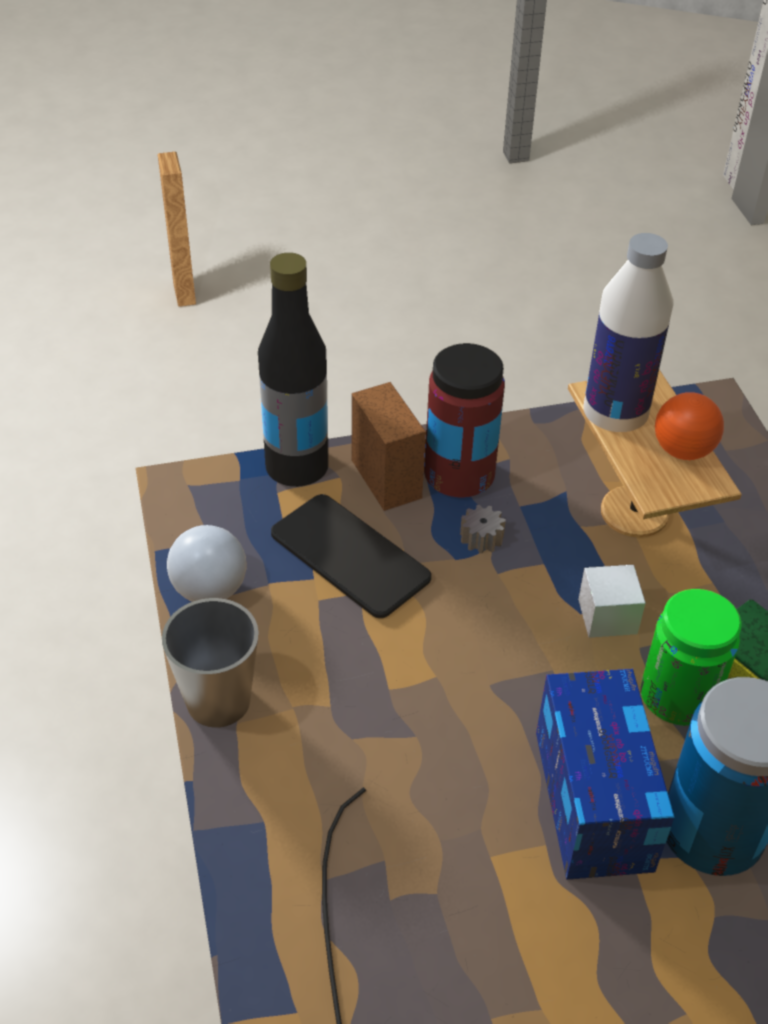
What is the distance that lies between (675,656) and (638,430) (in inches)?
9.25

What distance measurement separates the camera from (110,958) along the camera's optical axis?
185.2 cm

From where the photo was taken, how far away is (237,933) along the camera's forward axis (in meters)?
0.926

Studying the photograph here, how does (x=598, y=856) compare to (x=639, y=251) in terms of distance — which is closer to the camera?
(x=598, y=856)

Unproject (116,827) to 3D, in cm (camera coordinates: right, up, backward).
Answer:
(-40.4, -47.7, -199.4)

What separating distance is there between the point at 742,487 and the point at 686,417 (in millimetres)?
188

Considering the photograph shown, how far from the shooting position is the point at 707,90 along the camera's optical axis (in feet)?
11.631

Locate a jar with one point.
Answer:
(463,419)

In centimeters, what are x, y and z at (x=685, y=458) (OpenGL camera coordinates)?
(25.2, 4.5, -110.1)

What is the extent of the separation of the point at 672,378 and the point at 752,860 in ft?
6.181

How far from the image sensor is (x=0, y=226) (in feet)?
10.038

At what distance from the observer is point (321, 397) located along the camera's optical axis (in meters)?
1.166

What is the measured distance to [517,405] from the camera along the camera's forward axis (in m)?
2.663

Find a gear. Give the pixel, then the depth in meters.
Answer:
(482, 529), 1.165 meters

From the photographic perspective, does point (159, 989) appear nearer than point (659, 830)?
No

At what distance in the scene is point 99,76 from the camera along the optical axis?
3542 millimetres

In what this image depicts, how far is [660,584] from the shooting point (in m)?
1.153

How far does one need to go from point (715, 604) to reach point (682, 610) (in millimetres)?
27

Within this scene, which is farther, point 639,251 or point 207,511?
point 207,511
